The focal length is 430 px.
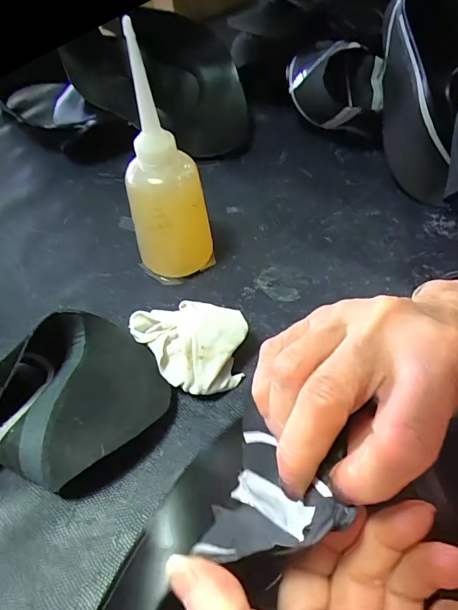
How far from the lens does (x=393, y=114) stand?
0.40 meters

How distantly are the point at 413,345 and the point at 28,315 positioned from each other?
0.31 m

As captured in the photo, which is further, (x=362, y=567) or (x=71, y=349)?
(x=71, y=349)

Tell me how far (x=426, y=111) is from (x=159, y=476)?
1.249 feet

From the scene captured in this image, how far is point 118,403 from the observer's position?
0.902 ft

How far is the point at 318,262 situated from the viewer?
379 mm

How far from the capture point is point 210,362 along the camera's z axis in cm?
29.4

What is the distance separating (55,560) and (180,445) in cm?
9.5

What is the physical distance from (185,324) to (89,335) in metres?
0.08

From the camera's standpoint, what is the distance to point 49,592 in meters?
0.24

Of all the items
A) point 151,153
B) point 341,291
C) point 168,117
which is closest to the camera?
point 151,153

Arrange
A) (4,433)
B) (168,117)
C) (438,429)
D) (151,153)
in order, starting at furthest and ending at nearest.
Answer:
(168,117), (151,153), (4,433), (438,429)

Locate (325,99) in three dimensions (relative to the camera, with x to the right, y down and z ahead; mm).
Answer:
(99, -211, 439)

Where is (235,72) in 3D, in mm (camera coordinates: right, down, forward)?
(7, -264, 487)

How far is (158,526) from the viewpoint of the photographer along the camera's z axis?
25.7 cm

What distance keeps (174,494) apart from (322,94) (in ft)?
1.30

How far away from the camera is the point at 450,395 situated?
5.41 inches

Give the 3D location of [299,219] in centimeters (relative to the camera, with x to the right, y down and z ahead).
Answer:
(6.8, -8.2, 41.1)

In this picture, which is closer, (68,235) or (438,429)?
(438,429)

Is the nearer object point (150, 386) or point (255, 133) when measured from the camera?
point (150, 386)

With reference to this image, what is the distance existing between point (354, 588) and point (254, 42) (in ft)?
1.58

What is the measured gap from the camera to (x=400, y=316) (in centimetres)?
16.0

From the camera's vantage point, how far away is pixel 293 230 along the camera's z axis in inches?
15.87
